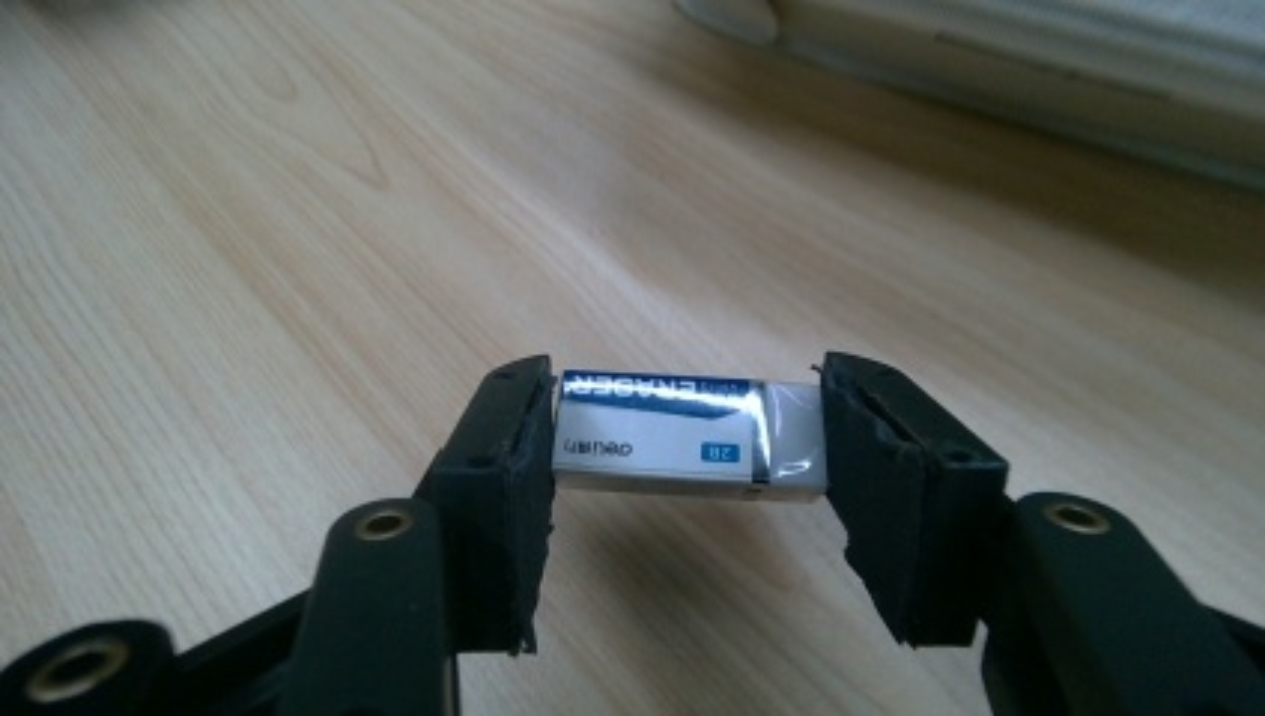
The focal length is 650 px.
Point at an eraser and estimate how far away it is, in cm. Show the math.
Pixel: (678, 437)
Edge pixels: (688, 493), (695, 377)
Size in the image = sqrt((695 - 688)^2 + (493 - 377)^2) = 116 px
True size: about 1.7 cm
Depth = focal length * true size / size in the image = 650 * 1.7 / 116 = 9.5 cm
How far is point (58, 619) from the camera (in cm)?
12.0
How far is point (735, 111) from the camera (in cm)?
18.1
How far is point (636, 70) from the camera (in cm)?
19.0
